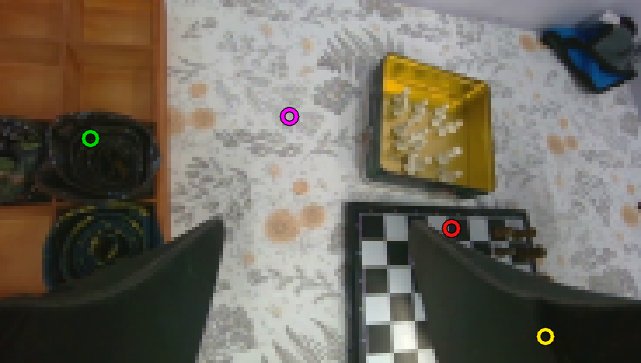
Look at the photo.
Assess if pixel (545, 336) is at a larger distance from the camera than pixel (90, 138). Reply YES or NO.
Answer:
NO
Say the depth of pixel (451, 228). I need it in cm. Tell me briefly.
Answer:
The depth is 43cm.
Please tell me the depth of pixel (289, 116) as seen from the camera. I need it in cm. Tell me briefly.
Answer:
Looks like 42cm.
